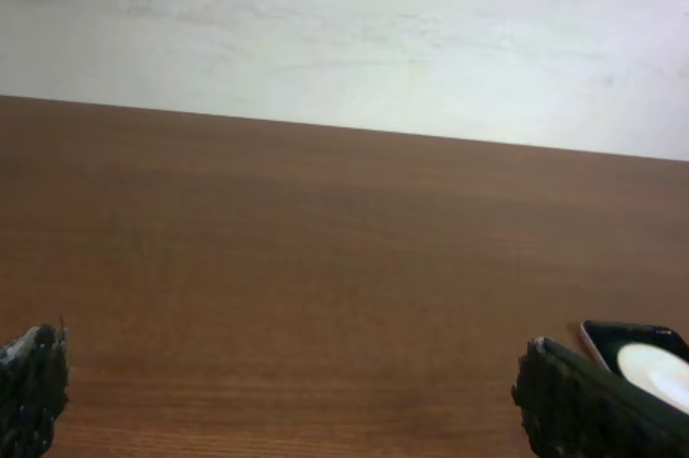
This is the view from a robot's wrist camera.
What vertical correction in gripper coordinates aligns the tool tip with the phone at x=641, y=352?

down: 7.0 in

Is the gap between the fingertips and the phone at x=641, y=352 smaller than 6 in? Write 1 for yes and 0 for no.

0

